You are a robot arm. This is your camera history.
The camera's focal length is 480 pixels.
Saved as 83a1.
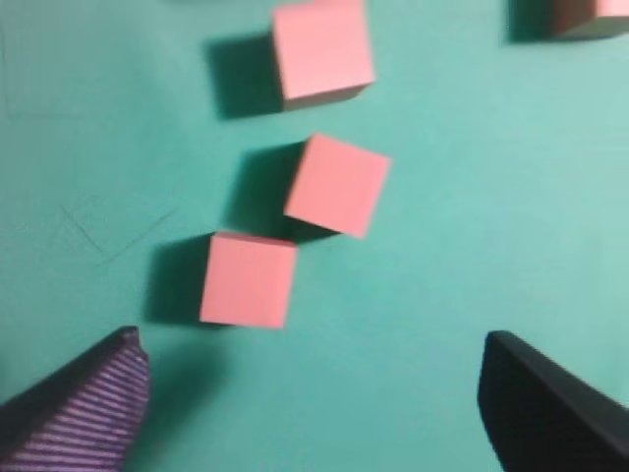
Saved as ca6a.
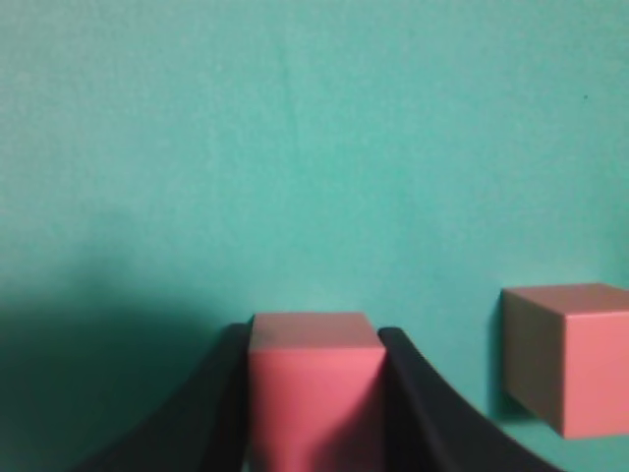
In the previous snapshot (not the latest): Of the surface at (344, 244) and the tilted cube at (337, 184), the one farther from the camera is the surface at (344, 244).
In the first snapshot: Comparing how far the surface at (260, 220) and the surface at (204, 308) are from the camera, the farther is the surface at (260, 220).
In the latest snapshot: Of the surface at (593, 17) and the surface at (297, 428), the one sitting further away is the surface at (593, 17).
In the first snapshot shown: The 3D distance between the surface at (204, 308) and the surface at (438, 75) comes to 0.132m.
